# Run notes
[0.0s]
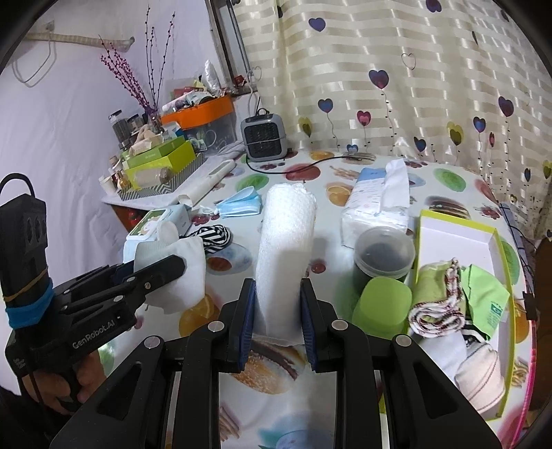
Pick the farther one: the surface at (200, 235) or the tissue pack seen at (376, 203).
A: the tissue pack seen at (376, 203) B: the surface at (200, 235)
B: the surface at (200, 235)
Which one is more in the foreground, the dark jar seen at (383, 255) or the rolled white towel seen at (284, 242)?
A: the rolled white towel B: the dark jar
A: the rolled white towel
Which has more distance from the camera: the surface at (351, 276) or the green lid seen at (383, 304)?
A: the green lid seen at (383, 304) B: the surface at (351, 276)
B: the surface at (351, 276)
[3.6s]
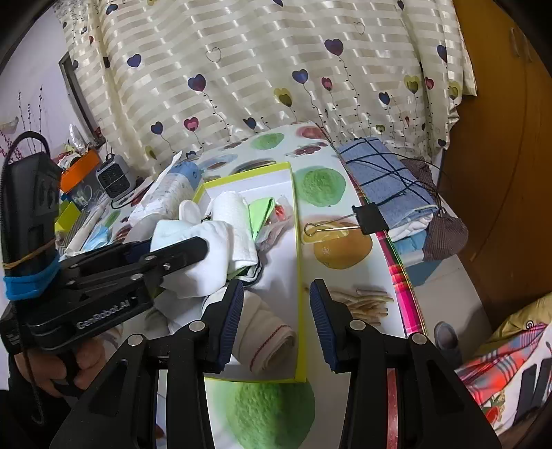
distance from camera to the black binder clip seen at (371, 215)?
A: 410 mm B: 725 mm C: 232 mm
C: 232 mm
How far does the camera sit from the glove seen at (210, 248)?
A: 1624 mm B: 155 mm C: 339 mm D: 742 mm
B: 155 mm
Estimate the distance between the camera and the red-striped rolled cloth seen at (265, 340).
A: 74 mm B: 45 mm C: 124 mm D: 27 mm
C: 124 mm
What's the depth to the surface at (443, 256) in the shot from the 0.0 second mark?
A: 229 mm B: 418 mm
A: 229 mm
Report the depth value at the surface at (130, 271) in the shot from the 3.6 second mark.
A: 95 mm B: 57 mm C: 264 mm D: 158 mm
A: 95 mm
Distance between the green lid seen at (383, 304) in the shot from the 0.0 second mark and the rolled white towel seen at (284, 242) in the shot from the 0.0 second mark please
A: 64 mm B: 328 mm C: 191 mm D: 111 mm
D: 111 mm
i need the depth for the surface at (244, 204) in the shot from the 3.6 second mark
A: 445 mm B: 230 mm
B: 230 mm
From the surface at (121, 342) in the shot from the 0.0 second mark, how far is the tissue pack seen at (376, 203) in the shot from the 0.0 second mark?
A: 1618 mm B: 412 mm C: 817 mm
B: 412 mm
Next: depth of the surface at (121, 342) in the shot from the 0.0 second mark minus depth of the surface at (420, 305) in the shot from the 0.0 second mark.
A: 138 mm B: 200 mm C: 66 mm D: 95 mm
D: 95 mm
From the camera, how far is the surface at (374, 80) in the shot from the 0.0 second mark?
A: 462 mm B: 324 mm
A: 462 mm
